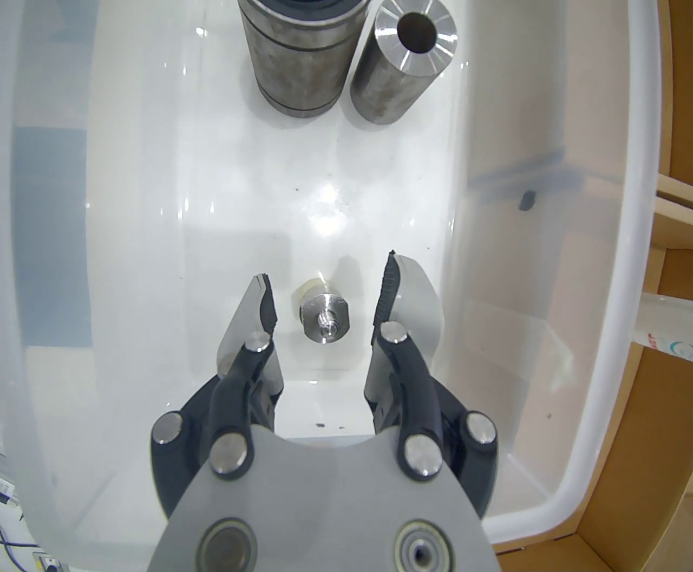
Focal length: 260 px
When you look at this photo, can you tell me which of the two, the spot at 239,194 or the spot at 566,436, is positioned farther away from the camera that took it? Reply in plain English. -> Checking the spot at 239,194 against the spot at 566,436, the farther from the camera turns out to be the spot at 239,194.
What is the distance between the spot at 185,242 and the spot at 566,436, measured point to point? Reply in plain English. -> The straight-line distance between the spot at 185,242 and the spot at 566,436 is 20.8 cm.
What distance is the spot at 280,168 from the camera at? Reply in plain English. -> The spot at 280,168 lies at roughly 15.4 cm from the camera.
Could you estimate how far the spot at 217,35 is from the camera? Reply in plain English. -> The spot at 217,35 has a depth from the camera of 13.8 cm.
Camera-to-spot at 102,345 range? Reply in plain English. -> The depth at the spot at 102,345 is 15.1 cm.
Depth to the spot at 185,242, please. Reply in plain English. -> The z-distance from the camera to the spot at 185,242 is 15.1 cm.
The spot at 565,112 is how far from the camera? Reply in plain English. -> The spot at 565,112 is at a depth of 10.0 cm.
